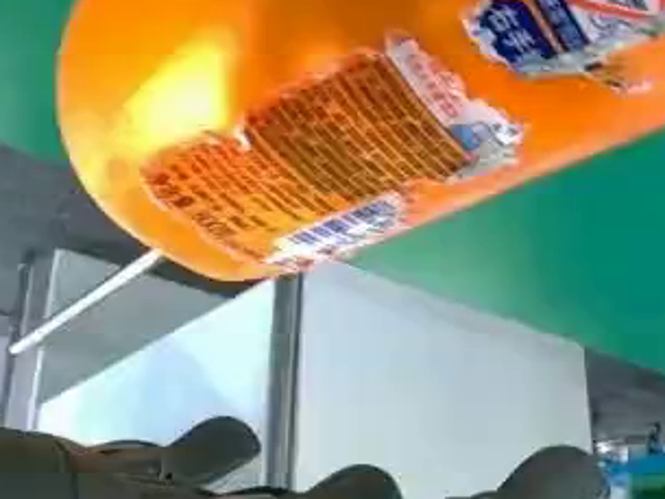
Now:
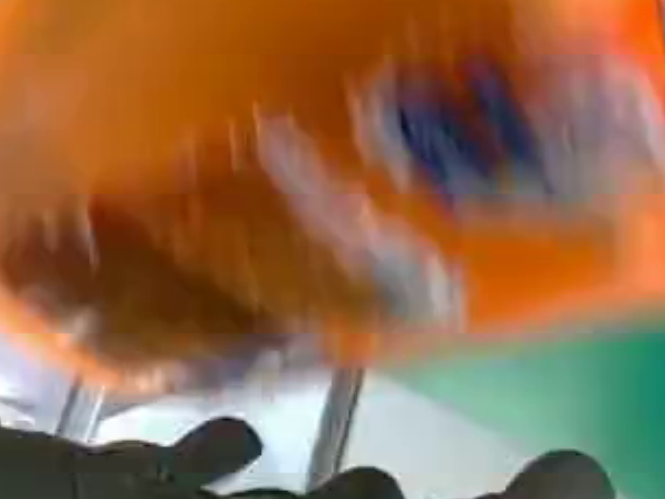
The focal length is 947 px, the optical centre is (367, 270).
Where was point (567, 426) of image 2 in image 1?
[527, 291]
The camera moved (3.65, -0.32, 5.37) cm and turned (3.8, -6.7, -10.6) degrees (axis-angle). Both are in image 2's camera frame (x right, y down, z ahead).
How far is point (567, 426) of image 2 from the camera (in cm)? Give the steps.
Same point in image 1: (527, 291)
Lens distortion: small
Corrected for the turn = (527, 291) rotated by (-3.8, 6.7, 10.6) degrees = (631, 396)
Parallax in x = 631 - 567 = 64 px
Pixels from centre = 631 - 367 = 264 px
Depth = (focal length * move right - pixels from centre * move ahead) / parallax = (947 * 3.65 - 264 * 5.37) / 64 = (3456.55 - 1417.68) / 64 = 2038.87 / 64 = 31.9 cm
